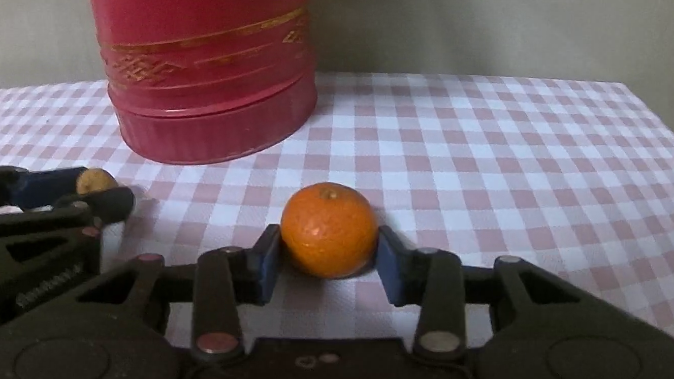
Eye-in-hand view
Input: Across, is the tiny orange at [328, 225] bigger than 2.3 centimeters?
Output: Yes.
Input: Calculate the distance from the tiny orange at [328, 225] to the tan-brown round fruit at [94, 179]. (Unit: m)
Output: 0.128 meters.
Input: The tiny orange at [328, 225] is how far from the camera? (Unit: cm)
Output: 12.8 centimeters.
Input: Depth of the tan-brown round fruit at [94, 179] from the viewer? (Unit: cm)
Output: 16.9 centimeters.
